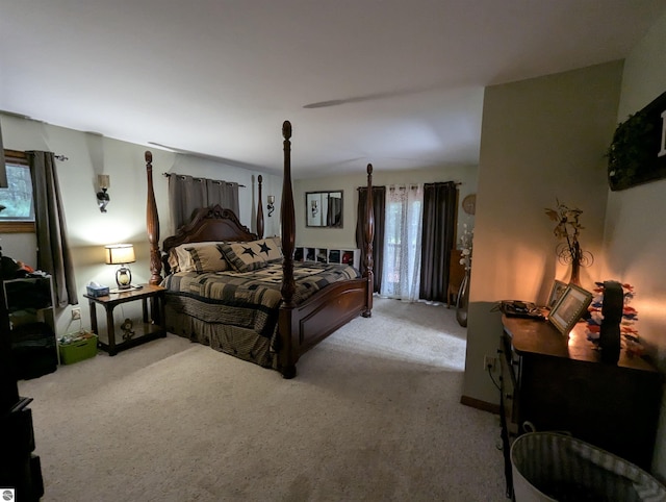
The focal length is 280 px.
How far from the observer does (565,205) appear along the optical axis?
5.89 feet

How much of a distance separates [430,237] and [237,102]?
3.64m

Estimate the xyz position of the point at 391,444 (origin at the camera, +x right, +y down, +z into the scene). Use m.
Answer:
(0.37, 1.21, 1.77)

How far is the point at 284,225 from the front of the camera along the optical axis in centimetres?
253

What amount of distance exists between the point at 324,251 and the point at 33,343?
418 cm

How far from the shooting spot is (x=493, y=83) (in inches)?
75.8

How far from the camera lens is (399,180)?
16.6 ft

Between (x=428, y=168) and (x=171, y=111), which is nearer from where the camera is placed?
(x=171, y=111)

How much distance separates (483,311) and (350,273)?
2.00m

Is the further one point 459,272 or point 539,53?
point 459,272

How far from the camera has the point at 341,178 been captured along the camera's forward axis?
5.57m

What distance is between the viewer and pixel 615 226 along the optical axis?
158 cm

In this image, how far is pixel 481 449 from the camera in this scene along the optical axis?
1.73m

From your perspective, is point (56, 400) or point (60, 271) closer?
point (56, 400)

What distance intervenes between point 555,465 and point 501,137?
186cm

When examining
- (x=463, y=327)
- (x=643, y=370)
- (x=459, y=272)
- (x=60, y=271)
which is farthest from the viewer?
(x=459, y=272)

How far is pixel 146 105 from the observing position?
2.36m

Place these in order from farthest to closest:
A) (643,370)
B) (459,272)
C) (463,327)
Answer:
1. (459,272)
2. (463,327)
3. (643,370)

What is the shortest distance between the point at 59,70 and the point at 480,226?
9.90 ft

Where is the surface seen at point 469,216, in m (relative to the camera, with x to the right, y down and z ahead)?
(2.21, -0.56, 4.54)

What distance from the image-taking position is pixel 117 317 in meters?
3.47

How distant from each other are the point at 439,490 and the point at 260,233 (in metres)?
4.35

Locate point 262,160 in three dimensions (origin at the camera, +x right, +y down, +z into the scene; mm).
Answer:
(-1102, -1413, 4418)
